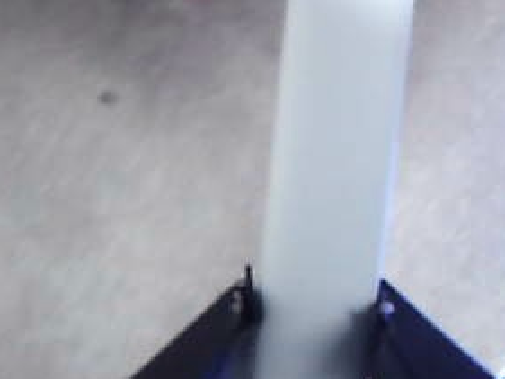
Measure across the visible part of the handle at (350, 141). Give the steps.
Actual size ≈ 1.7 cm
Edges: (273, 135), (396, 145)
Size in the image = sqrt((396 - 273)^2 + (145 - 135)^2) = 123 px
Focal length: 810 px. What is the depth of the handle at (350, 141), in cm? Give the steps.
Depth = focal length * actual size / size in the image = 810 * 1.7 / 123 = 11.2 cm
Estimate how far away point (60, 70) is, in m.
0.256
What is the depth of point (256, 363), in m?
0.118
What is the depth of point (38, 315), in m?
0.273
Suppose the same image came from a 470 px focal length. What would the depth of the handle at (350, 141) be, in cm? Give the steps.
Depth = focal length * actual size / size in the image = 470 * 1.7 / 123 = 6.5 cm
